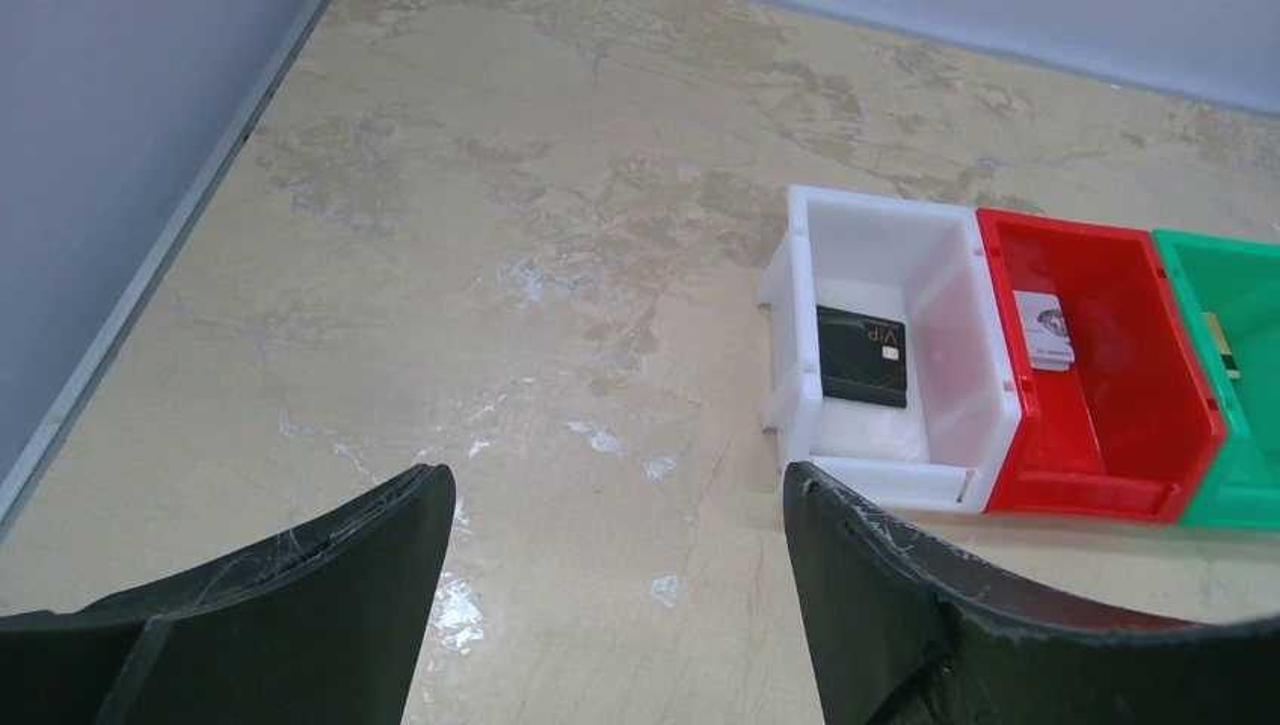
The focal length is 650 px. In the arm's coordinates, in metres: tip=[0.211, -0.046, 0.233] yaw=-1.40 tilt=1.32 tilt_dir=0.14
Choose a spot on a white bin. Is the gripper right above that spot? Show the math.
White bin: pixel (882, 257)
Going straight down, the gripper lands at: (583, 612)
Gap right in the image ≈ 0.186 m
Gap up in the image ≈ 0.219 m
Image right, in the arm's axes = (cos(yaw), sin(yaw)) = (cos(-1.40), sin(-1.40)) = (0.170, -0.985)
Image up, in the arm's axes = (-sin(yaw), cos(yaw)) = (0.985, 0.170)
Move = gap right · image right + gap up · image up = 0.186 · (0.170, -0.985) + 0.219 · (0.985, 0.170) = (0.247, -0.146) m
Goal = tip + move = (0.211, -0.046) + (0.247, -0.146) = (0.458, -0.192) m
Length of the move = √(0.247² + (-0.146)²) = 0.287 m
Lined up (within 0.02 m)? 0.287 ≥ 0.02, so no
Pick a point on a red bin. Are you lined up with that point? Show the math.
Red bin: pixel (1122, 429)
Going straight down, the gripper lands at: (583, 612)
Gap right in the image ≈ 0.330 m
Gap up in the image ≈ 0.106 m
Image right, in the arm's axes = (cos(yaw), sin(yaw)) = (cos(-1.40), sin(-1.40)) = (0.170, -0.985)
Image up, in the arm's axes = (-sin(yaw), cos(yaw)) = (0.985, 0.170)
Move = gap right · image right + gap up · image up = 0.330 · (0.170, -0.985) + 0.106 · (0.985, 0.170) = (0.161, -0.307) m
Goal = tip + move = (0.211, -0.046) + (0.161, -0.307) = (0.372, -0.353) m
Length of the move = √(0.161² + (-0.307)²) = 0.347 m
Lined up (within 0.02 m)? 0.347 ≥ 0.02, so no
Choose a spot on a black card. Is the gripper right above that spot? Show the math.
Black card: pixel (859, 339)
Going straight down, the gripper lands at: (583, 612)
Gap right in the image ≈ 0.176 m
Gap up in the image ≈ 0.173 m
Image right, in the arm's axes = (cos(yaw), sin(yaw)) = (cos(-1.40), sin(-1.40)) = (0.170, -0.985)
Image up, in the arm's axes = (-sin(yaw), cos(yaw)) = (0.985, 0.170)
Move = gap right · image right + gap up · image up = 0.176 · (0.170, -0.985) + 0.173 · (0.985, 0.170) = (0.200, -0.144) m
Goal = tip + move = (0.211, -0.046) + (0.200, -0.144) = (0.411, -0.190) m
Length of the move = √(0.200² + (-0.144)²) = 0.246 m
Lined up (within 0.02 m)? 0.246 ≥ 0.02, so no
